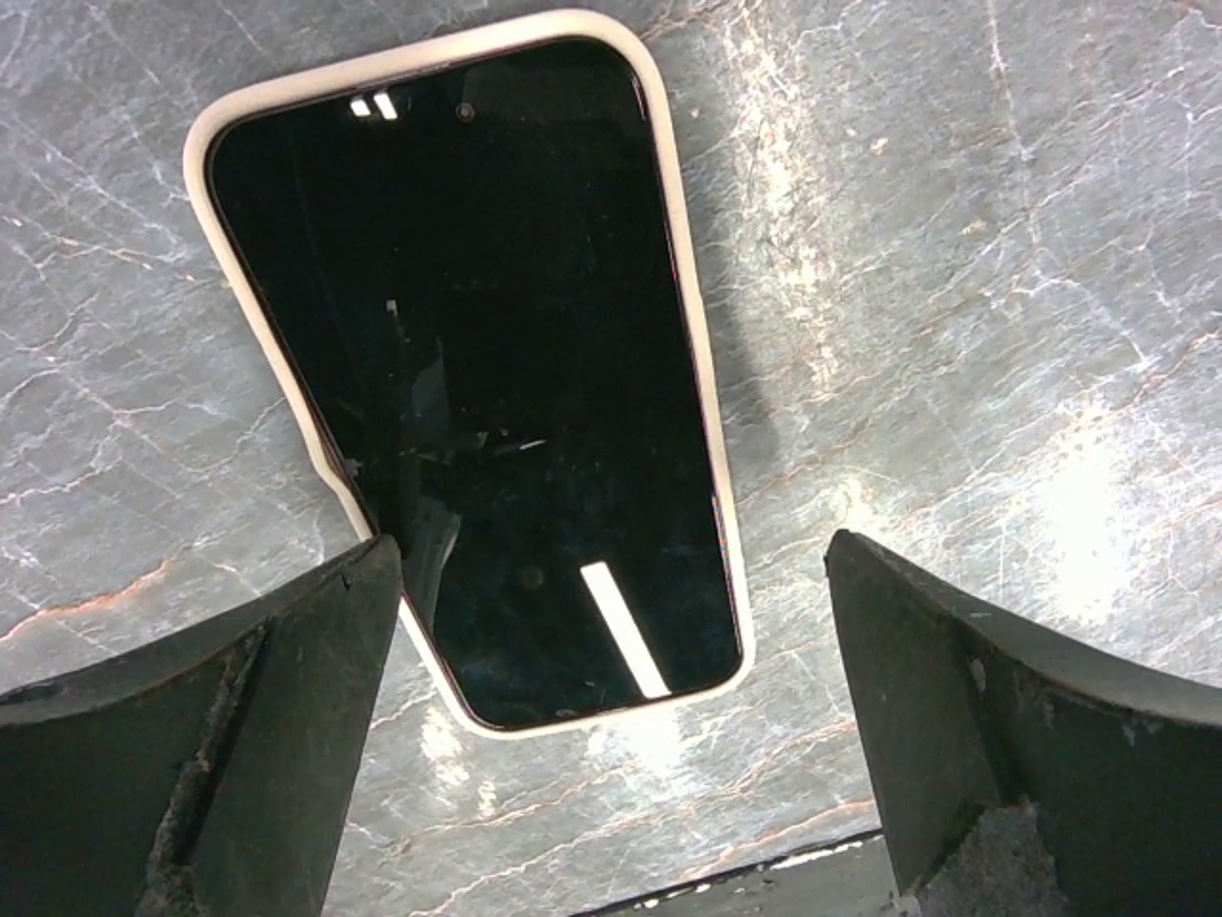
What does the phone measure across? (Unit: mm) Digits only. 80
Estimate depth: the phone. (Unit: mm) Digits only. 127
